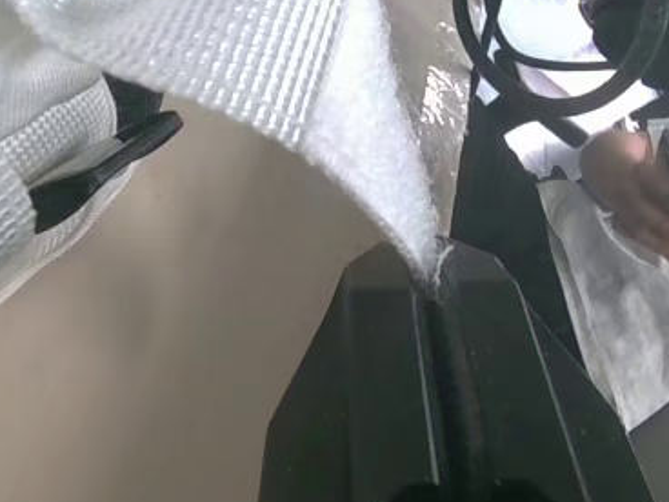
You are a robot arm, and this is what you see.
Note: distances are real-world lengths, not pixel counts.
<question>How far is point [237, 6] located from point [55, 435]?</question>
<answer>around 128 mm</answer>
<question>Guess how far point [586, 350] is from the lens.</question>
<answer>around 907 mm</answer>
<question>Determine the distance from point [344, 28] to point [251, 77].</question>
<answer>around 13 mm</answer>
